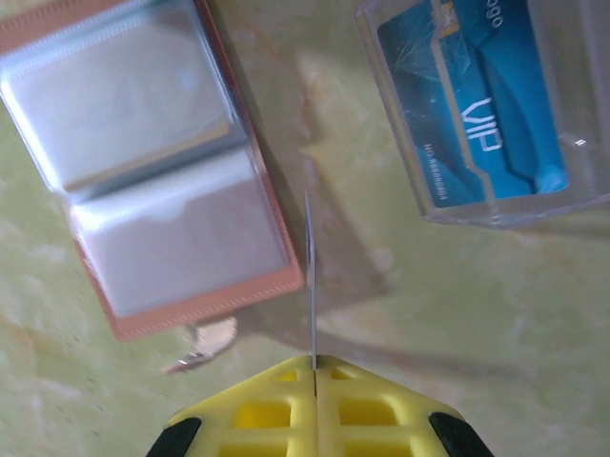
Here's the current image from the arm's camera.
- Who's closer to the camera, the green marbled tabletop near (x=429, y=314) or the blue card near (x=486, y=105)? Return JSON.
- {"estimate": "blue card"}
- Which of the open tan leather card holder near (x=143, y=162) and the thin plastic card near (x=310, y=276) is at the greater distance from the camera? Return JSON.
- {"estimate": "thin plastic card"}
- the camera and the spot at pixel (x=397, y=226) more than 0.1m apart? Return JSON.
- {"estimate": true}
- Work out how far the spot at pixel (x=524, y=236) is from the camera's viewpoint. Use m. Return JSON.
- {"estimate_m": 0.191}
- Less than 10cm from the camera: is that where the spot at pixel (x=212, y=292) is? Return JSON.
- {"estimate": false}
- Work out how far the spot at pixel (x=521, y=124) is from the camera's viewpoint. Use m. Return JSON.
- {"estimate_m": 0.138}
